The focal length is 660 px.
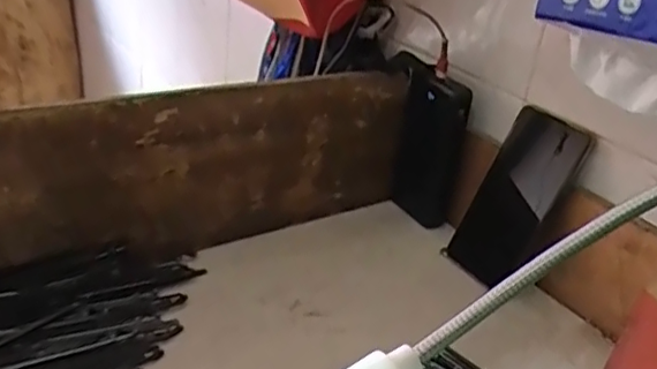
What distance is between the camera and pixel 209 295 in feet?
1.824

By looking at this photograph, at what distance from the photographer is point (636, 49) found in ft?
1.511

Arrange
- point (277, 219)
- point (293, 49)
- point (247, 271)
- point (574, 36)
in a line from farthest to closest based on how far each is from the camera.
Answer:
point (293, 49) → point (277, 219) → point (247, 271) → point (574, 36)

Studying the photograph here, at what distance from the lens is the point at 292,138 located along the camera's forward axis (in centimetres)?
62.1

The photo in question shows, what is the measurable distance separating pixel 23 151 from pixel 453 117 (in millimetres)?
380

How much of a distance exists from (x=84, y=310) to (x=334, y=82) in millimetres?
299

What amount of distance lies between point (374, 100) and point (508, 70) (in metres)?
0.134

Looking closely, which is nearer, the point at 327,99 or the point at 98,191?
the point at 98,191

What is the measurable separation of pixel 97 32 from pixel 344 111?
174.8 centimetres

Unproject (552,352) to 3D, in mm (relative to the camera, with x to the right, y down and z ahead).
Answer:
(187, 140, 547)

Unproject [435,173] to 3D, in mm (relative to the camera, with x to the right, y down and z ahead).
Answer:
(113, -12, 697)

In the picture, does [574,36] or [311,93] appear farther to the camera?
[311,93]

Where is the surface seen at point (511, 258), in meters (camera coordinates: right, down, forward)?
(0.173, 0.070, 0.621)

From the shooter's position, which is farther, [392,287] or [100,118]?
[392,287]

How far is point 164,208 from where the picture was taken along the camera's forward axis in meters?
0.583

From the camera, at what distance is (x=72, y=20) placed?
6.462 ft

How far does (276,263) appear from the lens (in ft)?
1.996

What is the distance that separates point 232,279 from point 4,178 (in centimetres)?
20.3

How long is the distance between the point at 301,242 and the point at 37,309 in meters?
0.243

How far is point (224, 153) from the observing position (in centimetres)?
59.6

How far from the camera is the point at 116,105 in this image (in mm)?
513

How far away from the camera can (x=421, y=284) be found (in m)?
0.633

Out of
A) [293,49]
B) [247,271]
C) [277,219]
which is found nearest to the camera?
[247,271]
